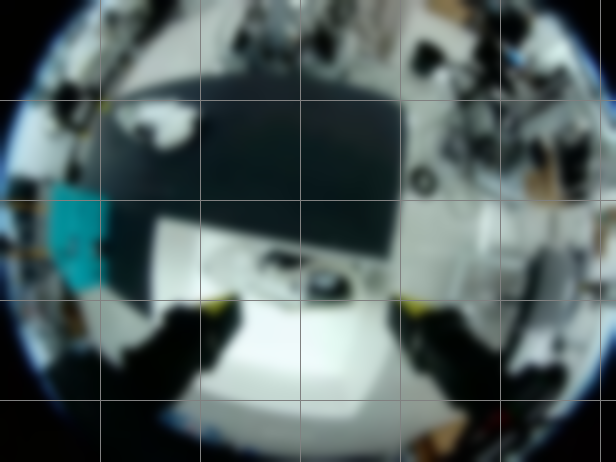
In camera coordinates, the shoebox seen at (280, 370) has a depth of 38 centimetres.
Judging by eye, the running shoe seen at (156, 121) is 31 centimetres from the camera.
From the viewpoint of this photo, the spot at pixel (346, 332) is 39 centimetres away.
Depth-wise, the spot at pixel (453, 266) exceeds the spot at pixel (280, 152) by 78 centimetres.
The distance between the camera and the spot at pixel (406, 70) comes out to 119 centimetres.
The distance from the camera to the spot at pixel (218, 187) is 39 centimetres.
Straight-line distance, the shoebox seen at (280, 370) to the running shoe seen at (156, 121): 64 centimetres.
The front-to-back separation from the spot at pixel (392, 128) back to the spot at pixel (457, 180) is 78 centimetres.
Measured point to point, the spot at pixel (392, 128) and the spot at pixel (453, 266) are 125 centimetres apart.
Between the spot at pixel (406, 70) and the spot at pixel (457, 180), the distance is 101 centimetres.
